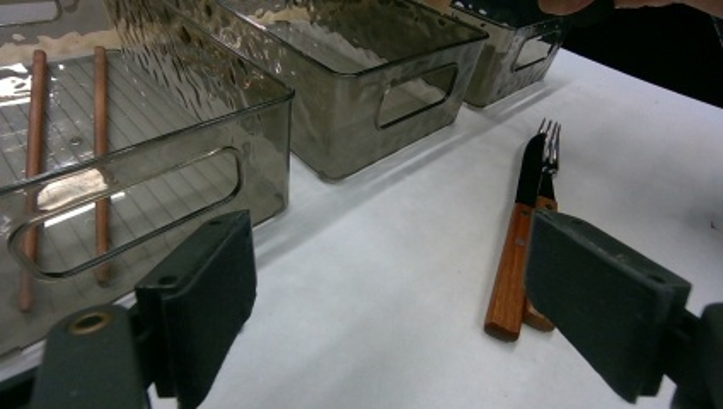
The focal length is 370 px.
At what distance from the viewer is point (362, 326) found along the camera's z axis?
177mm

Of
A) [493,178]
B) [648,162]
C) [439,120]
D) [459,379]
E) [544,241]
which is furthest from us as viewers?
[648,162]

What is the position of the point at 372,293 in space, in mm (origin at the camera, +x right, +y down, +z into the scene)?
(6, 46, 191)

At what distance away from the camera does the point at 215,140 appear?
6.03 inches

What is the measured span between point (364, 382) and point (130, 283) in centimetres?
11.3

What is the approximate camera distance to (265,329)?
0.555ft

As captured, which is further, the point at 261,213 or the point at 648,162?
the point at 648,162

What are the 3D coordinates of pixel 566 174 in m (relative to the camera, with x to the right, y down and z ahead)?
(0.165, -0.024, 0.296)

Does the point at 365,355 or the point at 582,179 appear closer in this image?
the point at 365,355

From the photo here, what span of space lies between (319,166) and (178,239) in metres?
0.103

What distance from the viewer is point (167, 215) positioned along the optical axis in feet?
0.673

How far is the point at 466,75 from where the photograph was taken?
0.950ft

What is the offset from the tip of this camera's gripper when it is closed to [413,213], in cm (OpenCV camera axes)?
(2.4, -0.2, 12.5)

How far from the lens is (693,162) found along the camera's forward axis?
33.9 centimetres

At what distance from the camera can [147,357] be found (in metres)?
0.061

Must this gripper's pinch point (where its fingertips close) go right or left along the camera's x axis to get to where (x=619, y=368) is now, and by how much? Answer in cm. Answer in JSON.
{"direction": "right", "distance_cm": 3.9}

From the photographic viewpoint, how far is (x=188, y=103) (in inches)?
10.74

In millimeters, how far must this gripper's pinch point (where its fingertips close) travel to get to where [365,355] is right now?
81

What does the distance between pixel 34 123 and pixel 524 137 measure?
367 millimetres

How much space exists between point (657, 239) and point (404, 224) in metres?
0.180

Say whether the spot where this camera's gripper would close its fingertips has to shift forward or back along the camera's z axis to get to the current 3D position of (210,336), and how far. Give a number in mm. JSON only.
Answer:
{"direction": "back", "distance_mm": 42}

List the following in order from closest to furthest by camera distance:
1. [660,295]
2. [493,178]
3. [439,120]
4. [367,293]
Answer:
[660,295] → [367,293] → [493,178] → [439,120]

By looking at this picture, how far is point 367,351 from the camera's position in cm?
16.8

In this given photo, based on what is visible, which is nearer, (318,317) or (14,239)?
(14,239)

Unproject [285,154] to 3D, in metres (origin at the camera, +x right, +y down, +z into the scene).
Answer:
(-0.040, -0.026, 0.193)

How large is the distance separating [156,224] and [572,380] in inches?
8.82

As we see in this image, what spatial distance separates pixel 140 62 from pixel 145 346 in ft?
1.059
